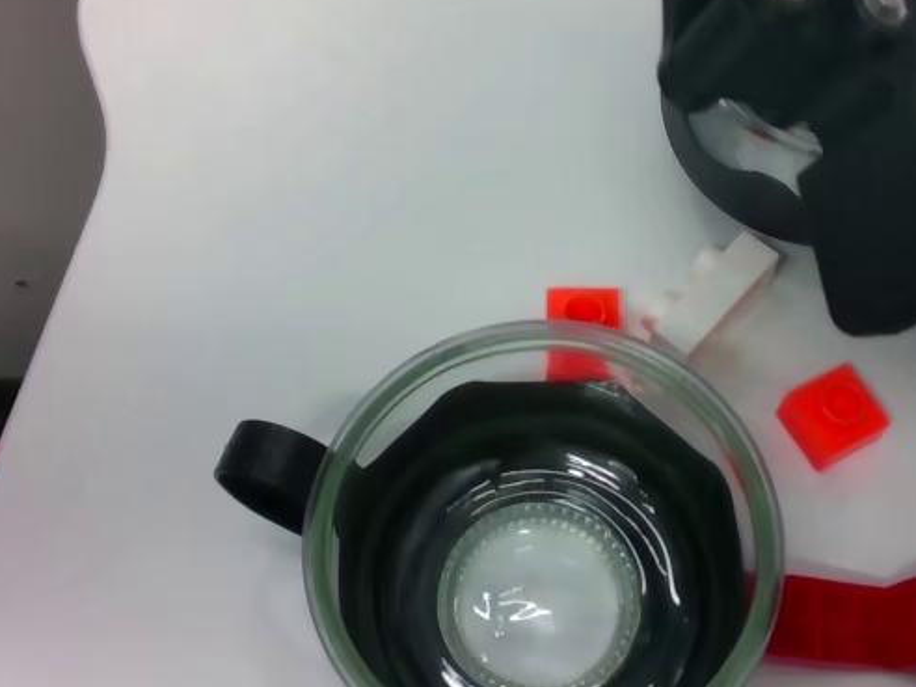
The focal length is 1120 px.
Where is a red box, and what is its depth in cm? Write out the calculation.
Position in the image: (833, 416)
Edges: (797, 440), (869, 390)
Size in the image = √((869 − 797)² + (440 − 390)²) = 88 px
Real size ≈ 1.7 cm
Distance = focal length × real size ÷ size in the image = 1120 × 1.7 ÷ 88 = 21.6 cm
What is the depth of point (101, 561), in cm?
21.5
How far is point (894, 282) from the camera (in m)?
0.151
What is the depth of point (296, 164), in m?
0.255
